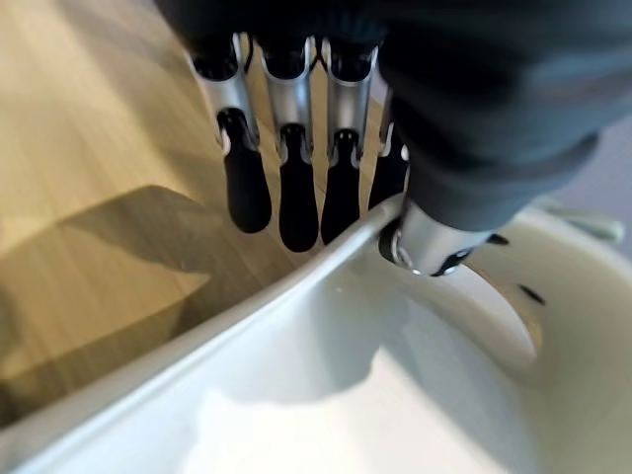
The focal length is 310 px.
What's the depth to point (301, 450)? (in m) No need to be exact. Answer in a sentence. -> Its depth is about 0.14 m.
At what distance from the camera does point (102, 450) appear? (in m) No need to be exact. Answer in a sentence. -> That's 0.12 m.
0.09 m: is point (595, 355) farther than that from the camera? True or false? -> True
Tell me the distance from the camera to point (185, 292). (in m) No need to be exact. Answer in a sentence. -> Its depth is about 0.19 m.
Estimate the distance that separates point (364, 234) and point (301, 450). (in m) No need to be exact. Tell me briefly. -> Close to 0.10 m.
